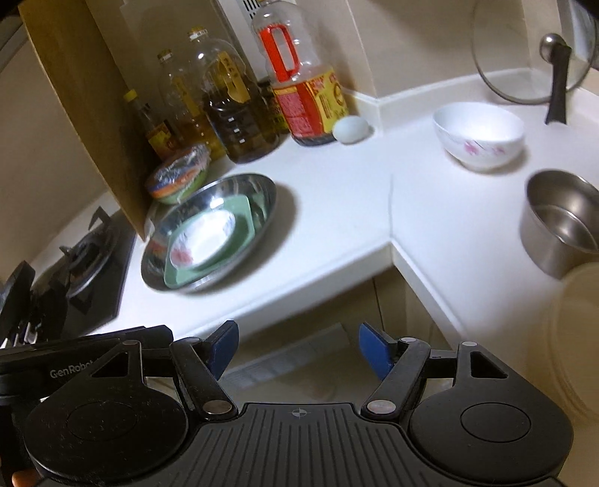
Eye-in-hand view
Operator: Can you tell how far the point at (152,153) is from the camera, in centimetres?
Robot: Around 56.5cm.
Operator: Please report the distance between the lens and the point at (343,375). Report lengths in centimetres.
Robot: Somewhere near 52.8cm.
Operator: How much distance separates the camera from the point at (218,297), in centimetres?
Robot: I'd estimate 30.6cm.
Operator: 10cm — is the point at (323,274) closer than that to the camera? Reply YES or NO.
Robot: NO
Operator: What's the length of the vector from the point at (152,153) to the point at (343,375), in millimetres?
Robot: Estimated: 651mm.
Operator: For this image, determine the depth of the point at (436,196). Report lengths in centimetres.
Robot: 29.0cm.
